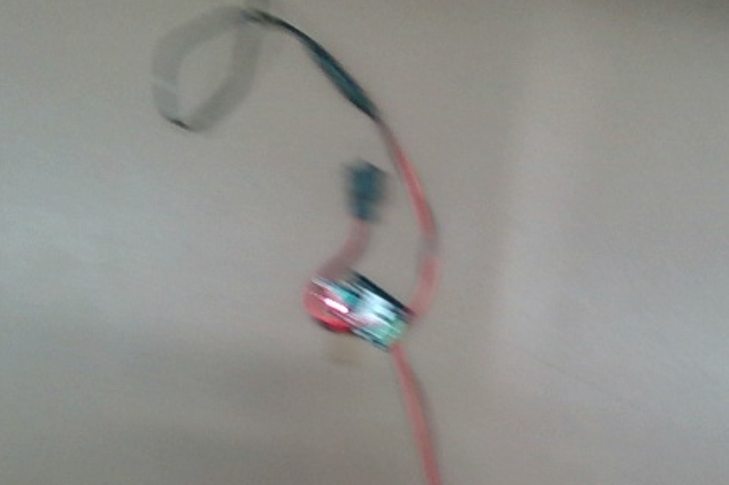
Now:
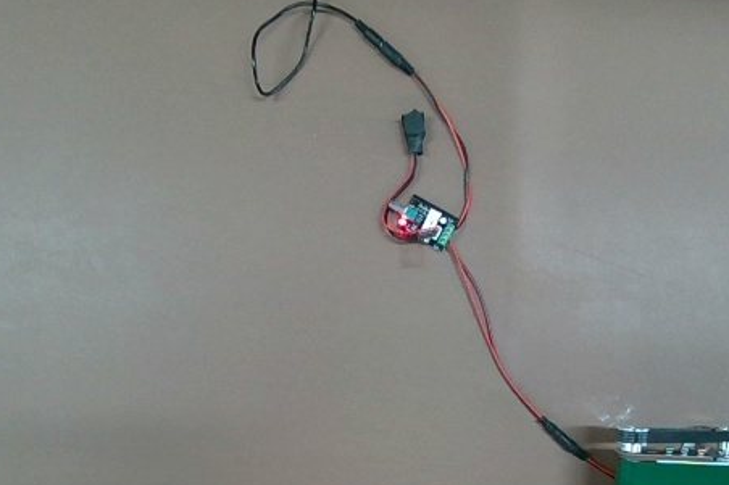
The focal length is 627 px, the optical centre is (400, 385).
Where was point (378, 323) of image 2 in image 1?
[292, 430]
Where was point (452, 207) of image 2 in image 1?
[404, 294]
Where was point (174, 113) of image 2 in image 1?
[74, 137]
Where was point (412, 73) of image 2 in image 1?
[372, 113]
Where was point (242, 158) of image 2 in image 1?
[148, 202]
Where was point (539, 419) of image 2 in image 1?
out of view
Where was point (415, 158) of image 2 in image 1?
[360, 224]
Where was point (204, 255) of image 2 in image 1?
[91, 316]
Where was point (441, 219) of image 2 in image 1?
[385, 310]
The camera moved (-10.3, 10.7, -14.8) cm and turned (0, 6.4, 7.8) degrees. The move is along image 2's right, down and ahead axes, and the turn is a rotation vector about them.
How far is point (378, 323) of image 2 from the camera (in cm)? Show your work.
In image 1: (292, 430)
Lens distortion: small
Corrected for the turn = (292, 430) rotated by (0, -6.4, -7.8) degrees = (226, 451)
Parallax in x = 226 - 378 = -152 px
Pixels from centre = 226 - 400 = -174 px
Depth = (focal length * move right - pixels from centre * move ahead) / parallax = (627 * (-10.3) - (-174) * (-14.8)) / (-152) = (-6458.1 - 2575.2) / (-152) = -9033.3 / (-152) = 59.4 cm
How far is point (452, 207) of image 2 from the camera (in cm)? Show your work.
In image 1: (404, 294)
Lens distortion: small
Corrected for the turn = (404, 294) rotated by (0, -6.4, -7.8) degrees = (321, 298)
Parallax in x = 321 - 452 = -131 px
Pixels from centre = 321 - 400 = -79 px
Depth = (focal length * move right - pixels from centre * move ahead) / parallax = (627 * (-10.3) - (-79) * (-14.8)) / (-131) = (-6458.1 - 1169.2) / (-131) = -7627.3 / (-131) = 58.2 cm
